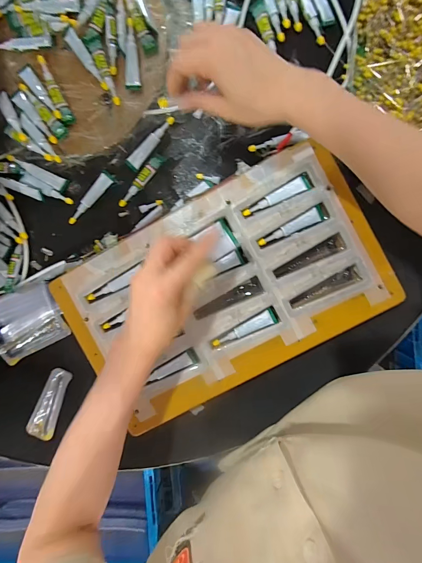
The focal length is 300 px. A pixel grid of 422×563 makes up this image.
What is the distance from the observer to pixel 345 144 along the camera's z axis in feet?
0.870

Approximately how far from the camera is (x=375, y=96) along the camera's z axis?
0.377 meters

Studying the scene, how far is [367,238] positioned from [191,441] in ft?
1.166

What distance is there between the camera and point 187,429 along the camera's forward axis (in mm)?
420

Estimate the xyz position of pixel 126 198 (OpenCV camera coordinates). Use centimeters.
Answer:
(-11.5, -11.2, 40.2)

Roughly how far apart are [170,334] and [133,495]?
0.627 m

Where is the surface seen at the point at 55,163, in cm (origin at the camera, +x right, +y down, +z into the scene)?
(-21.3, -16.2, 40.8)

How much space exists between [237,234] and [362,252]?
0.152 metres

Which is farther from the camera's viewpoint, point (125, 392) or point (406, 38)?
point (406, 38)

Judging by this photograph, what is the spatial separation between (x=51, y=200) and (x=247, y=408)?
39.9 cm

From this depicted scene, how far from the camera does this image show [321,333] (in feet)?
1.197

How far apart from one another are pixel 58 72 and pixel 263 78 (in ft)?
1.003

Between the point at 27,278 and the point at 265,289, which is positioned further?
the point at 27,278

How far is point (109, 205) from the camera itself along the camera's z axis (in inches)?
16.22

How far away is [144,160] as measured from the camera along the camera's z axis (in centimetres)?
40.1

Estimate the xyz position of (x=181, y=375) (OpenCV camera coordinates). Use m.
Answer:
(-0.038, 0.120, 0.381)

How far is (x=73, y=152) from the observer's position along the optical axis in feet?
1.338

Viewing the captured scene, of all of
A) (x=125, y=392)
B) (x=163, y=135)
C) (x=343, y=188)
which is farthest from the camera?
(x=163, y=135)

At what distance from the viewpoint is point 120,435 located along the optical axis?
1.014 feet

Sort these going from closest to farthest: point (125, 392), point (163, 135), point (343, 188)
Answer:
1. point (125, 392)
2. point (343, 188)
3. point (163, 135)

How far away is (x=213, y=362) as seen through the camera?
1.232 feet

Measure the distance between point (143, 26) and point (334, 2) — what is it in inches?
9.74
